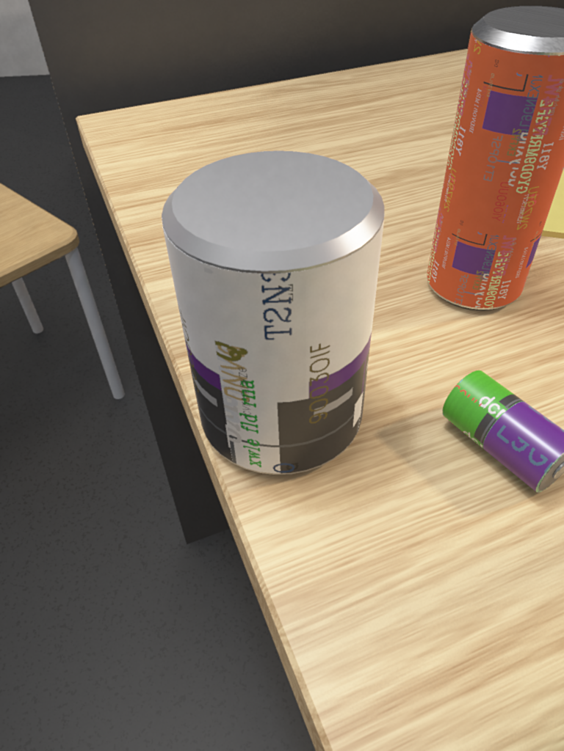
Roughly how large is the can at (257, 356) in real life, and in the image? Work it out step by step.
Actual size ≈ 12.5 cm
Edges: (245, 468), (280, 151)
Apparent size = √((280 - 245)² + (468 - 151)²) = 319 px
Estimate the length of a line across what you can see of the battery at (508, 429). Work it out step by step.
Actual size ≈ 2.5 cm
Edges: (489, 453), (529, 405)
Apparent size = √((529 - 489)² + (453 - 405)²) = 62 px
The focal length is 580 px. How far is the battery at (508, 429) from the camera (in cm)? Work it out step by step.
Depth = focal length · actual size / apparent size = 580 · 2.5 / 62 = 23.4 cm
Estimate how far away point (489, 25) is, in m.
0.236
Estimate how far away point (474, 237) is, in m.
0.285
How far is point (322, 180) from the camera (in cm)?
19.7
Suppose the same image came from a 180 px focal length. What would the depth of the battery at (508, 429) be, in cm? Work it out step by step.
Depth = focal length · actual size / apparent size = 180 · 2.5 / 62 = 7.3 cm
